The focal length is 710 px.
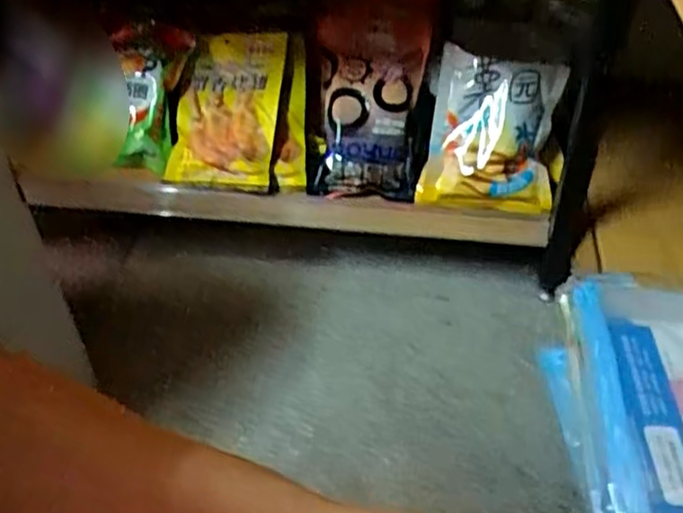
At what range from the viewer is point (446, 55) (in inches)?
34.76

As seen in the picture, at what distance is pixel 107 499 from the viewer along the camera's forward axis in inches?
11.21

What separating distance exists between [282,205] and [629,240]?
17.61 inches

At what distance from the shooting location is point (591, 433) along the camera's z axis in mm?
626

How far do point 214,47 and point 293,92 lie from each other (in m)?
0.130

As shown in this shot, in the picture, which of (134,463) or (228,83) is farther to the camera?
(228,83)

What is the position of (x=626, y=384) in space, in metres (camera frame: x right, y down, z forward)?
(0.238, 0.107, 0.593)

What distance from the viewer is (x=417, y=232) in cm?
93.2

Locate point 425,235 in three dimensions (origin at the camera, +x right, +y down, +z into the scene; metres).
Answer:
(0.110, -0.028, 0.930)

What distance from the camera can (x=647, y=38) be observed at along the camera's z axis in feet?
2.225

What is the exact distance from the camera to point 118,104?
0.965 m

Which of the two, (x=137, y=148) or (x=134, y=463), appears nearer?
(x=134, y=463)

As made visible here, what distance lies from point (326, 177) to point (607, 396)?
0.463m

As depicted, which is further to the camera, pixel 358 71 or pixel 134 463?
pixel 358 71

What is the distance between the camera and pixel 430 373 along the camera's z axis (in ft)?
2.903

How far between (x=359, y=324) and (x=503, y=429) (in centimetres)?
23.2

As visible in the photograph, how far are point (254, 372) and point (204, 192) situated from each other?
0.827 feet

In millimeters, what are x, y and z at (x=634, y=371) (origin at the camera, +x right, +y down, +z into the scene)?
(242, 95, 587)

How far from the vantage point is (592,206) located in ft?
2.925

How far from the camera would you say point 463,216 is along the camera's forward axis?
908mm

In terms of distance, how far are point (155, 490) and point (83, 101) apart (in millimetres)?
828
